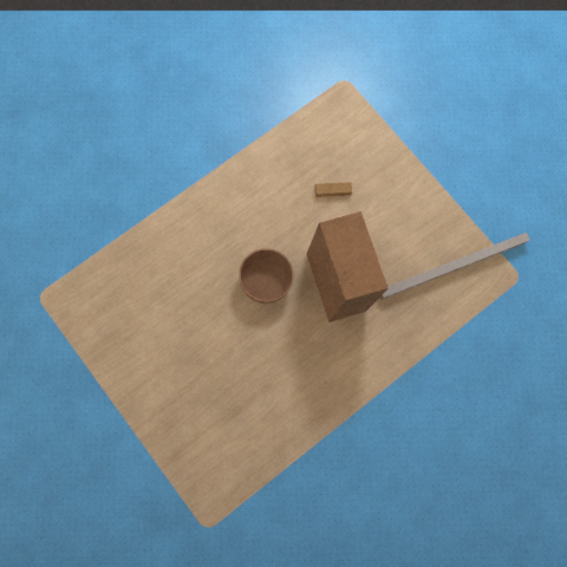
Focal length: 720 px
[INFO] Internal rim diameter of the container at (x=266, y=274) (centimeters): 8
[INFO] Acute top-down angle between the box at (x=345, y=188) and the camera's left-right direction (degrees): 4
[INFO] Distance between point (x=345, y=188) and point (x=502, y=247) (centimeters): 26
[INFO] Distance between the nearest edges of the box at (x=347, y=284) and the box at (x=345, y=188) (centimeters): 8
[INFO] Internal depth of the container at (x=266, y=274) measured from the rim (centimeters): 3
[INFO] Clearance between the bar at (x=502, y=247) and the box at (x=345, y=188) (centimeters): 16
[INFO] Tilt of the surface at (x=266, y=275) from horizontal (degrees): 0
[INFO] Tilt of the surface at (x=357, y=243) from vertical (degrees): 90
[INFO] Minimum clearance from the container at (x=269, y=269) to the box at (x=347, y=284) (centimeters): 3
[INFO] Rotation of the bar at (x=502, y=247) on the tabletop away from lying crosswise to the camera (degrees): 23
